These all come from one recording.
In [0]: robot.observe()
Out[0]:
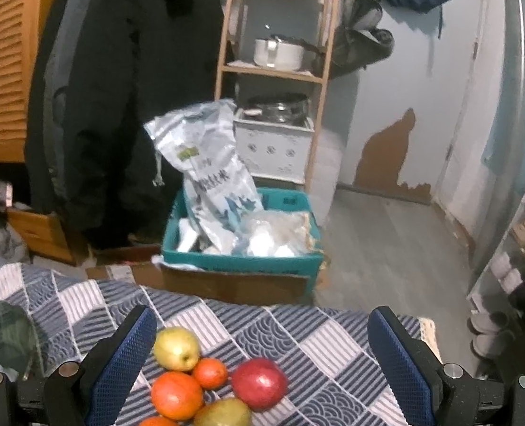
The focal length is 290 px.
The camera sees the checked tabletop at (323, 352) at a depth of 15.8 in.
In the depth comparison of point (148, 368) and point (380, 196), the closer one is point (148, 368).
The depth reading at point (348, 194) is 66.6 in.
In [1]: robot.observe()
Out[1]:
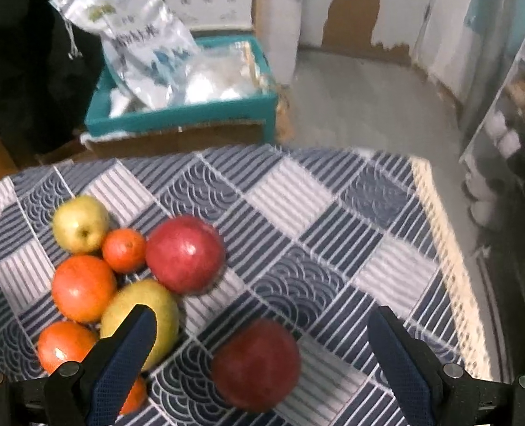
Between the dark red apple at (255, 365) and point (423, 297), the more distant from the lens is point (423, 297).
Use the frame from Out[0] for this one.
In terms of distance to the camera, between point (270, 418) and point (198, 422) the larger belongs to point (270, 418).
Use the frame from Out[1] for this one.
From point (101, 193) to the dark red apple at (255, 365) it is 10.4 in.
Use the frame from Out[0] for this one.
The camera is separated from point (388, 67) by 52.5 in.
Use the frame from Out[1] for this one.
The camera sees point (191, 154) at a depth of 13.2 in.
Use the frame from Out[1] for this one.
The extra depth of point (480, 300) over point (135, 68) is 6.6 in.
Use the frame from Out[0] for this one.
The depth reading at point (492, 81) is 44.4 in.
